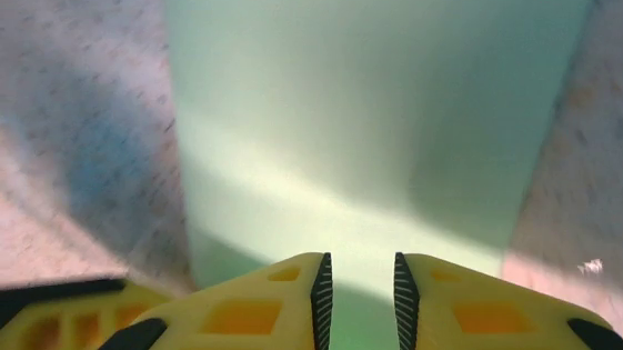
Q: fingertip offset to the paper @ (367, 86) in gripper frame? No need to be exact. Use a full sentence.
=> To land the fingertips on the paper, translate the gripper 0 centimeters to the right, 3 centimeters up and 2 centimeters forward.
